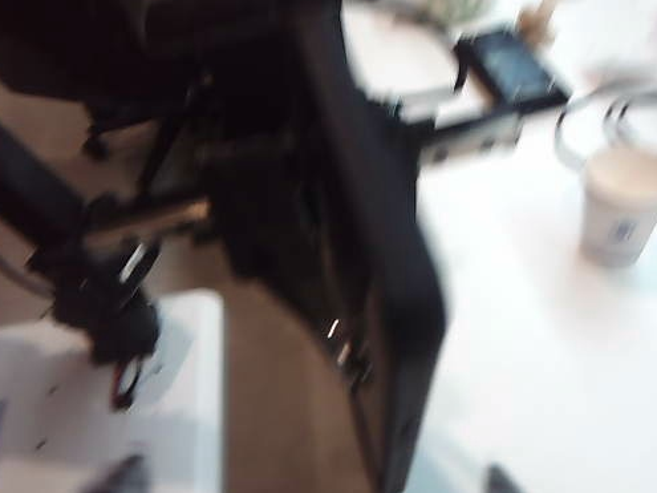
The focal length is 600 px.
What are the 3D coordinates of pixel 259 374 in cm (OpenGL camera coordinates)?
(-16.5, -30.6, -147.7)

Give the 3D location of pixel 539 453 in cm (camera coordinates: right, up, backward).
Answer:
(15.7, -15.4, -44.5)

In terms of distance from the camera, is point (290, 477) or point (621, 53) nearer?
point (621, 53)

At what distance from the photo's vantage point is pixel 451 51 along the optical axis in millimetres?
826

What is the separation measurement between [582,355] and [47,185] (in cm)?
43.8

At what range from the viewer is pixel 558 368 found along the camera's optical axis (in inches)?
19.19

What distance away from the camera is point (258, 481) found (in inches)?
51.24

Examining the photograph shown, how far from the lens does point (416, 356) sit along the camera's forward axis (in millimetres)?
113

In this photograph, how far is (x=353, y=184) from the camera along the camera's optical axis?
0.109m

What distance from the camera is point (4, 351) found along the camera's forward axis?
587 mm

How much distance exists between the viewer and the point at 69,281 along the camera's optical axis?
46.6 cm

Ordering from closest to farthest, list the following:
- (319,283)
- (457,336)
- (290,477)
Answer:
(319,283) < (457,336) < (290,477)

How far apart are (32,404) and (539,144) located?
570 mm

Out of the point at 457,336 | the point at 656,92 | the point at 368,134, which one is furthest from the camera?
the point at 656,92

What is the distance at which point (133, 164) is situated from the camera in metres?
2.064

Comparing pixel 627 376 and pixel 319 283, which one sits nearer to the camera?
pixel 319 283

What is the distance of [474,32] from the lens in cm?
84.9

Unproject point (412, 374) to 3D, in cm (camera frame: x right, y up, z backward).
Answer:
(1.6, -2.5, -11.8)

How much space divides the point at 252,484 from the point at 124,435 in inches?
33.93

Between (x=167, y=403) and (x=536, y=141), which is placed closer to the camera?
(x=167, y=403)

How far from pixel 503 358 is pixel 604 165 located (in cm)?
18.7

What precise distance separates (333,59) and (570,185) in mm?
561

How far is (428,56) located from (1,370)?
627mm
